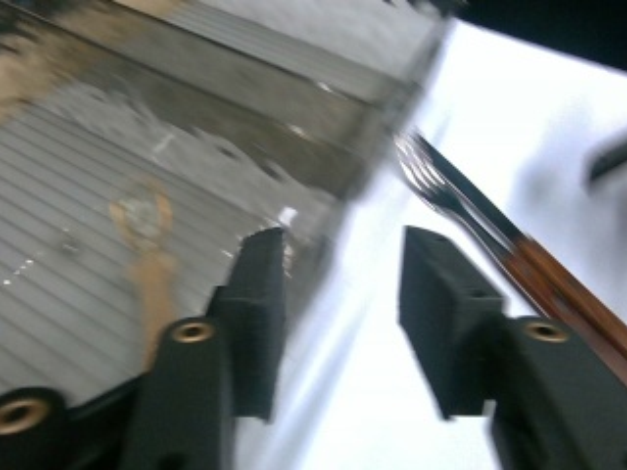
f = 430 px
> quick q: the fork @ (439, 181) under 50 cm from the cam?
Yep
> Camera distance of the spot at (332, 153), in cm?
About 19.2 cm
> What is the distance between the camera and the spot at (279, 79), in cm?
About 22.4 cm
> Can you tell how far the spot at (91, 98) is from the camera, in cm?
About 25.6 cm
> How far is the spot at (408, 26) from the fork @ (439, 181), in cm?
About 12.7 cm
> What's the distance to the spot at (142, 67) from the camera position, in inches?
About 8.4 in
